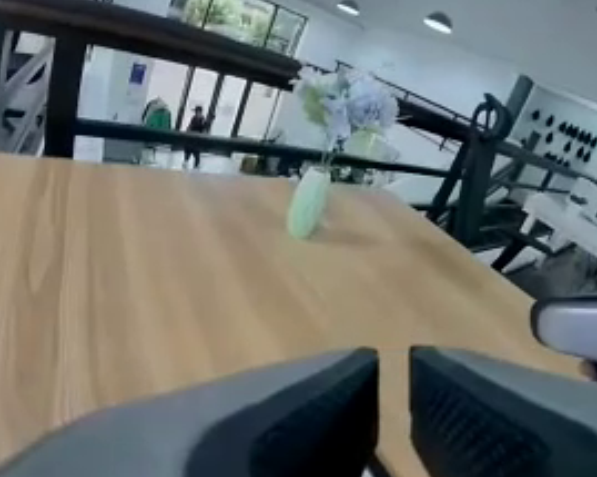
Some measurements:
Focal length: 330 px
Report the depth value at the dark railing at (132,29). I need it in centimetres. Looks like 55.7 cm.
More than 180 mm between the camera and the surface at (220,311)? Yep
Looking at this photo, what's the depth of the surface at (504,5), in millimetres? That's 4276 mm.
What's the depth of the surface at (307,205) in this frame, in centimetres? Somewhere near 56.5 cm.
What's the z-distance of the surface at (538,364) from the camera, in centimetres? Estimated at 44.8 cm.
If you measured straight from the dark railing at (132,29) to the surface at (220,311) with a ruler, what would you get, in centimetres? Roughly 53.8 cm in a straight line.
